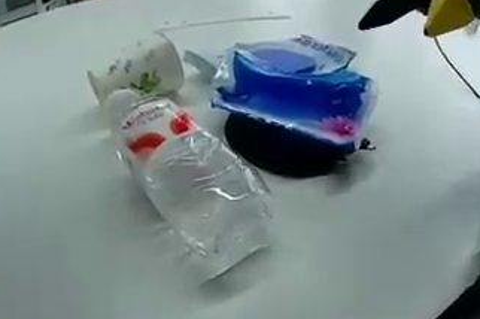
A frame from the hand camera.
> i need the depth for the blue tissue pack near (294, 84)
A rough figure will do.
~25 cm.
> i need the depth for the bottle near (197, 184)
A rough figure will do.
~18 cm.
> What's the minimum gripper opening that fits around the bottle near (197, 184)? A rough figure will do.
~6 cm.
